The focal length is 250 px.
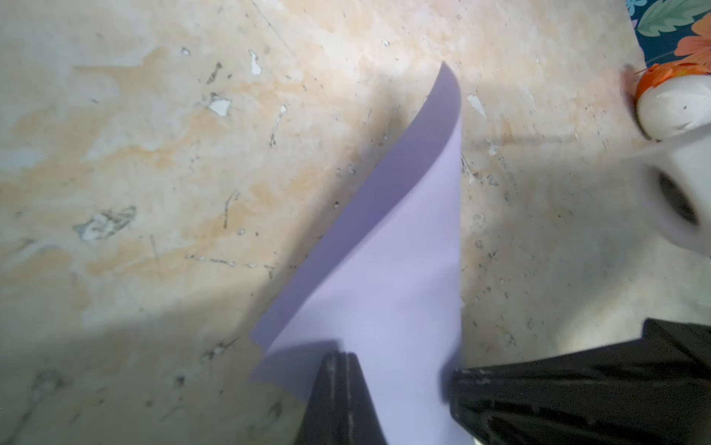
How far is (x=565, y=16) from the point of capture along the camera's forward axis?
0.906 ft

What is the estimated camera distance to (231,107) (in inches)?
3.70

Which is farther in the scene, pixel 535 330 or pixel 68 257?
pixel 535 330

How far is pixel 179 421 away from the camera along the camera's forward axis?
0.235 feet

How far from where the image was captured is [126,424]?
0.066m

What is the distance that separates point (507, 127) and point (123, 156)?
21.4 cm

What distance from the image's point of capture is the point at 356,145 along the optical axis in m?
0.118

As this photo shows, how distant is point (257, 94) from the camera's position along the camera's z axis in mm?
100

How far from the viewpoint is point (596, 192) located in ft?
0.759

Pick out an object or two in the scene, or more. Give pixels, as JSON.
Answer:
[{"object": "paper", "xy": [384, 250]}]

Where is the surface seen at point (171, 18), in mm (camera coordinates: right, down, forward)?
(-68, -71, 89)

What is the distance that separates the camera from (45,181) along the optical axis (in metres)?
0.066

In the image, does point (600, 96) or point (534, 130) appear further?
point (600, 96)

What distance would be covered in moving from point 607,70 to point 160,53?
17.07 inches

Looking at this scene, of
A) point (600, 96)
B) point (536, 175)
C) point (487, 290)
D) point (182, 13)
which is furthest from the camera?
point (600, 96)

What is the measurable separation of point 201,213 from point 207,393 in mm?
54

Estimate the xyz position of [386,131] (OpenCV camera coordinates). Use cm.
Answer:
(1.5, -4.3, 12.8)

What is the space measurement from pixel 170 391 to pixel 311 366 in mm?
43
